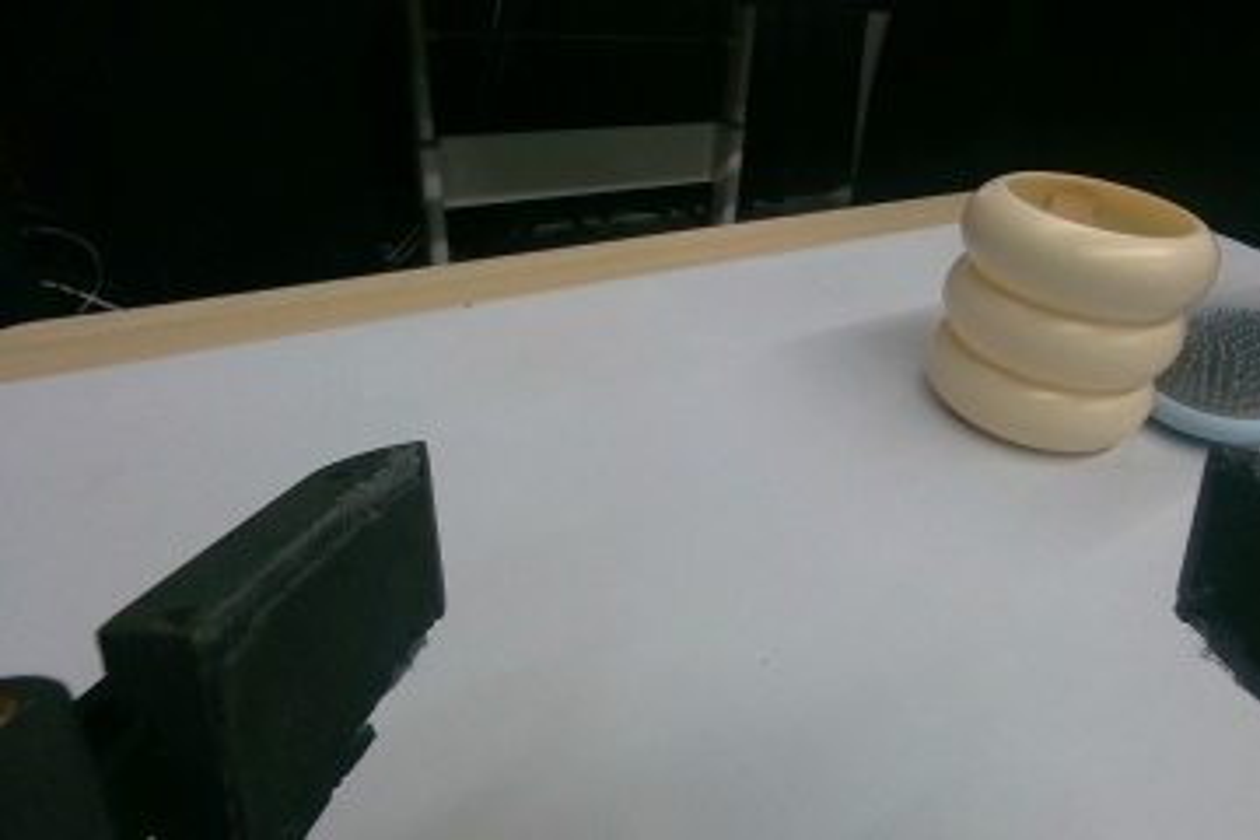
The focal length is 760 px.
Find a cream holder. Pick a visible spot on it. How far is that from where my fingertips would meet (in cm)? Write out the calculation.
Where the fingertips would meet: pixel (806, 470), depth: about 11.4 cm
Cream holder: pixel (1083, 271), depth: about 28.4 cm
Forward = object depth - fingertip depth = 28.4 - 11.4 = 17.0 cm
Right of the fingertips: about 11.8 cm
Down from the fingertips: about -6.4 cm
Total distance = sqrt(forward^2 + right^2 + down^2) = sqrt(17.0^2 + 11.8^2 + (-6.4)^2) = 21.7 cm
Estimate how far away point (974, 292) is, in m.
0.319
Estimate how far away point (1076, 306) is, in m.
0.291
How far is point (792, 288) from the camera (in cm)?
44.5
